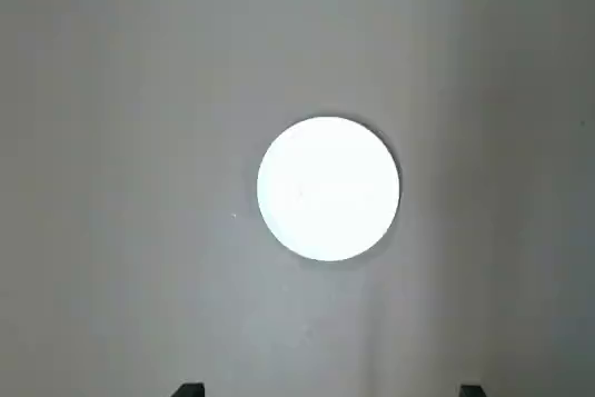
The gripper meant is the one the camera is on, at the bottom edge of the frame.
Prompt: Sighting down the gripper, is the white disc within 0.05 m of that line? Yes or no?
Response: no

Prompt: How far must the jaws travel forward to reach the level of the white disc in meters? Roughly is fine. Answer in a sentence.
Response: Along the tool axis, the white disc sits beyond the tool tip by 0.43 m.

